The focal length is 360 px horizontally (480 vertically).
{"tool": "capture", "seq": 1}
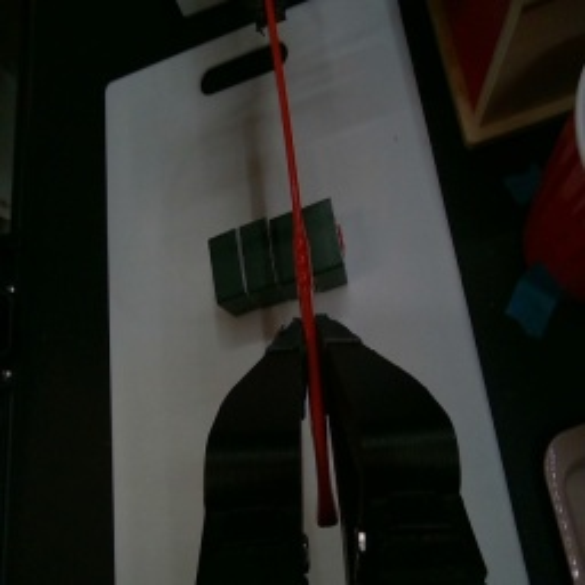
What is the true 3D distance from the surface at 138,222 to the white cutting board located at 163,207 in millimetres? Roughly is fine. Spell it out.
twenty-five millimetres
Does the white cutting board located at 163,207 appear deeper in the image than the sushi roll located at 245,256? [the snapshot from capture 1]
yes
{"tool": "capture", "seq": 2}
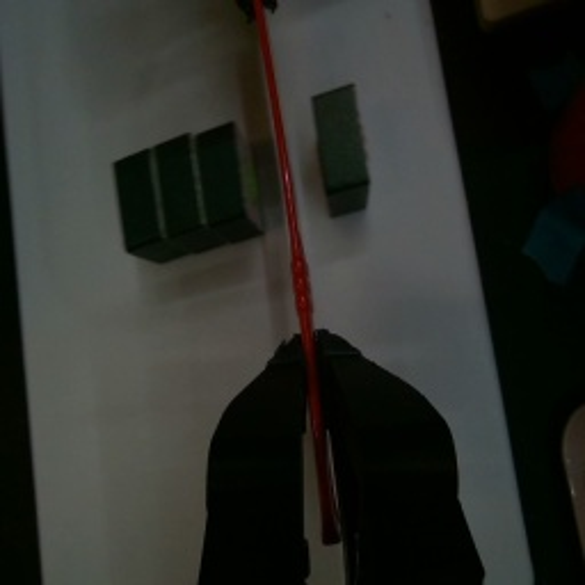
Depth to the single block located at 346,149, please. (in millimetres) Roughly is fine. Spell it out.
one hundred fifty-two millimetres
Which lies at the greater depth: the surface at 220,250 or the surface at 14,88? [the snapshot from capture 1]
the surface at 14,88
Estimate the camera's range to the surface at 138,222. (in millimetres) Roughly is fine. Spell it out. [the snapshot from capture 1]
three hundred ten millimetres
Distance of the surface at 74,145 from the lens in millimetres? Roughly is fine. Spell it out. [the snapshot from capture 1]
three hundred forty-seven millimetres
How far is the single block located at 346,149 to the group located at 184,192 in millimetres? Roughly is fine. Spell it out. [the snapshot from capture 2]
seventy-four millimetres
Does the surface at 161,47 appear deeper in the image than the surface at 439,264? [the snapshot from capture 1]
yes
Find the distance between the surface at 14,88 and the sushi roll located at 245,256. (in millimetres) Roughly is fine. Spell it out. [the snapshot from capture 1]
three hundred thirty-one millimetres
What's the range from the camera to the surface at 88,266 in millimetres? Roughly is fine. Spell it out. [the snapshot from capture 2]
two hundred sixteen millimetres
